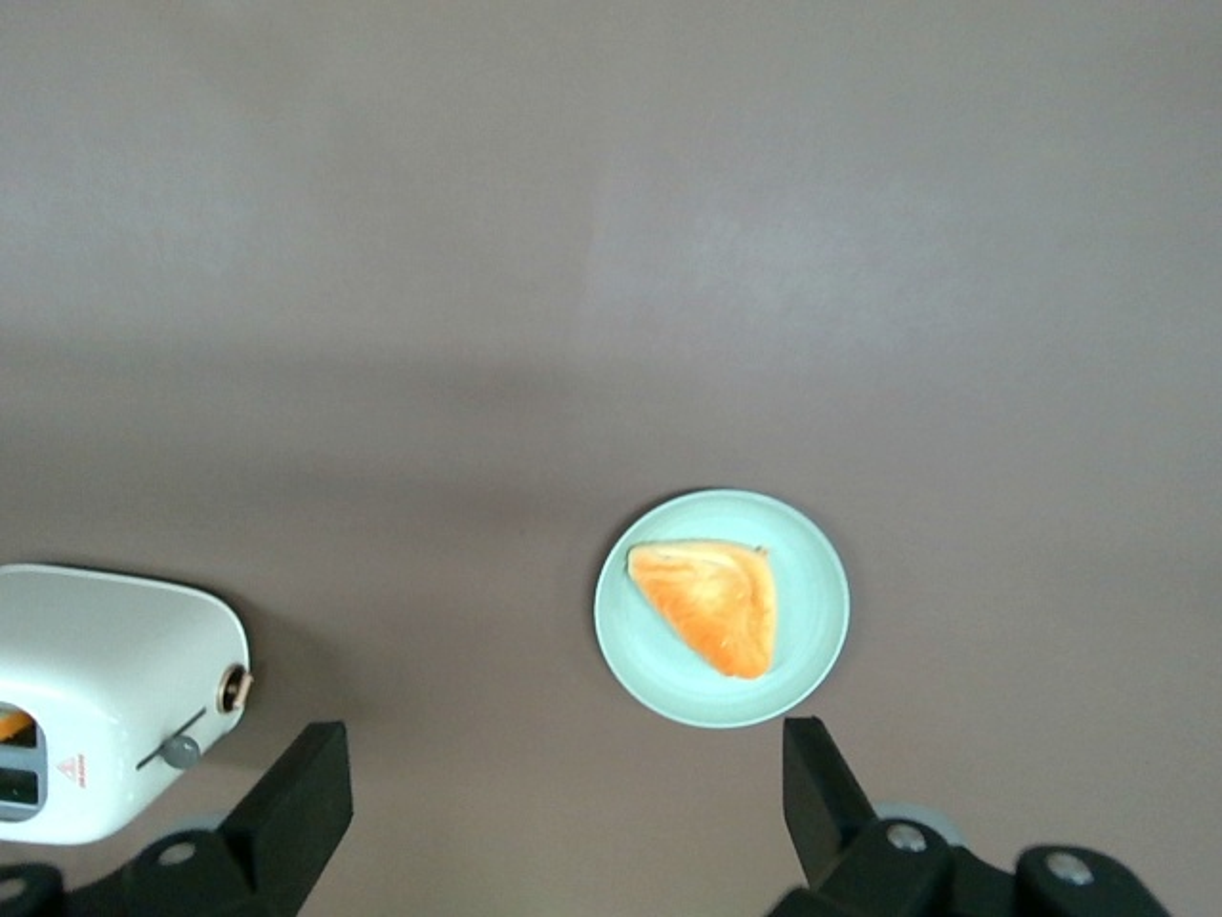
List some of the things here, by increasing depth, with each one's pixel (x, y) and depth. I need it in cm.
white toaster: [113, 686]; 47.7 cm
toasted bread slice: [718, 597]; 55.9 cm
light green plate: [638, 648]; 60.0 cm

